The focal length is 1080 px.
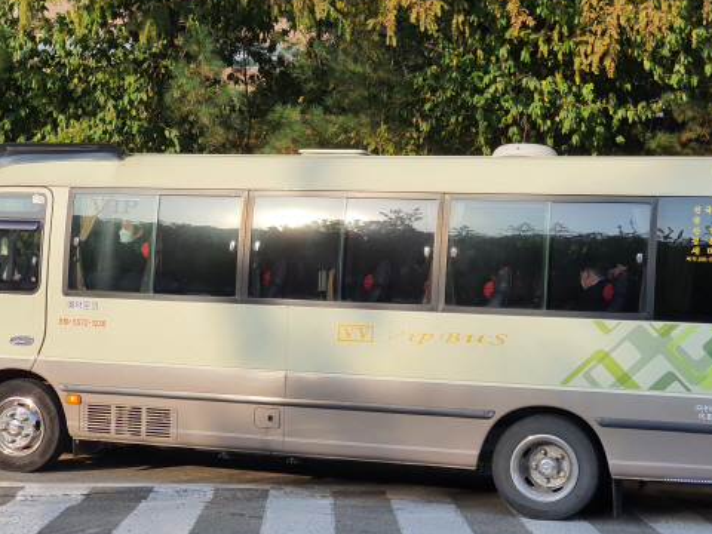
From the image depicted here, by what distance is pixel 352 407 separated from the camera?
27.8ft

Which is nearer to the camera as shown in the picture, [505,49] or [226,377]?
[226,377]

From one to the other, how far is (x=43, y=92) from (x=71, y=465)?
615 cm

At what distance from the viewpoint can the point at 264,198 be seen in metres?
8.80

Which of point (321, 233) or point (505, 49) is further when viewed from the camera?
point (505, 49)

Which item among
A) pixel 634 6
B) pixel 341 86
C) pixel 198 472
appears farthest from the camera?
pixel 341 86

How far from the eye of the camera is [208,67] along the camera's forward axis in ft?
44.5

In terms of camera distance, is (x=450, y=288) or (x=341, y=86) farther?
(x=341, y=86)

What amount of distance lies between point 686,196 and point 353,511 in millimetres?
3384

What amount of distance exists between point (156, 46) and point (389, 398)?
7.30 m

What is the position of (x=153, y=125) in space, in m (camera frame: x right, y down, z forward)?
(-2.64, -1.85, 14.06)

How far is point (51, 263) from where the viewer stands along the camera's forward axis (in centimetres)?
917

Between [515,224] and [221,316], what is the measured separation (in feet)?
8.09

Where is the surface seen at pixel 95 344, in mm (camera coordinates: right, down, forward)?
(-2184, 653, 9053)

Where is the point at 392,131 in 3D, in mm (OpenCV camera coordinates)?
(464, -1734, 13868)

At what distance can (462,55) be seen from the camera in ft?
43.5

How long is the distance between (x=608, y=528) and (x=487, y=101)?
6.57 meters

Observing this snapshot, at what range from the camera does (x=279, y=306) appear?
868 cm

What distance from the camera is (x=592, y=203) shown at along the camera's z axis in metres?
8.18

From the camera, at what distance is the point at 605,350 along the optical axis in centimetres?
803

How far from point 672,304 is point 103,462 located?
5334 millimetres

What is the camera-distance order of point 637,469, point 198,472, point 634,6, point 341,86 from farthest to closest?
point 341,86 > point 634,6 > point 198,472 > point 637,469

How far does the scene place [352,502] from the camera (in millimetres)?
8541
